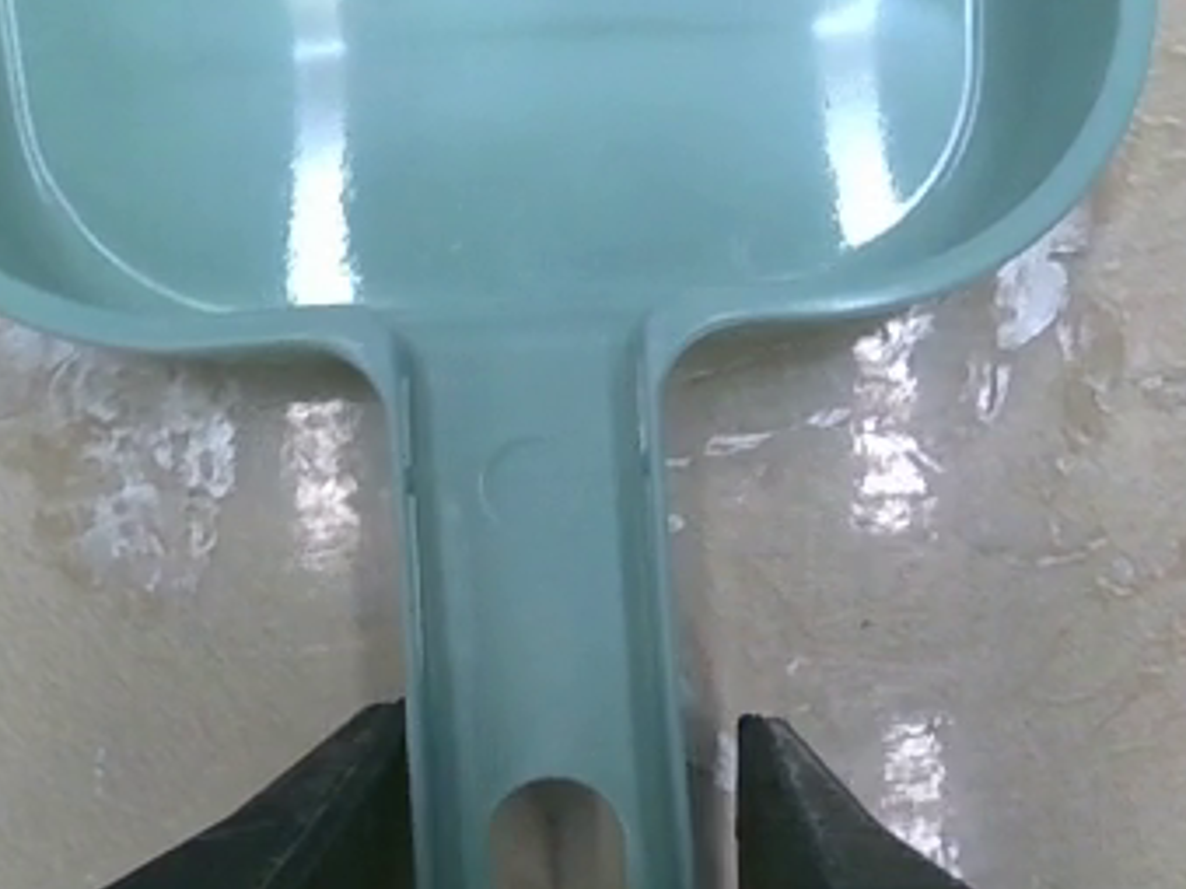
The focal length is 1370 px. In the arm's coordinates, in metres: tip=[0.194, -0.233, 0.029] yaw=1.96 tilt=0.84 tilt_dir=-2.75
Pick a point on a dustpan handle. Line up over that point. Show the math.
Dustpan handle: at (551, 726)
Spot straight below the gripper: (576, 750)
Error right in the picture ≈ -0.003 m
Error up in the picture ≈ 0.004 m
Picture right, in the arm's axes = (cos(yaw), sin(yaw)) = (cos(1.96), sin(1.96)) = (-0.379, 0.925)
Picture up, in the arm's axes = (-sin(yaw), cos(yaw)) = (-0.925, -0.379)
Move = error right × picture right + error up × picture up = -0.003 × (-0.379, 0.925) + 0.004 × (-0.925, -0.379) = (-0.003, -0.004) m
New position = tip + move = (0.194, -0.233) + (-0.003, -0.004) = (0.191, -0.237) m
Length of the move = √((-0.003)² + (-0.004)²) = 0.005 m
Already lined up (within 0.02 m)? 0.005 < 0.02, so yes
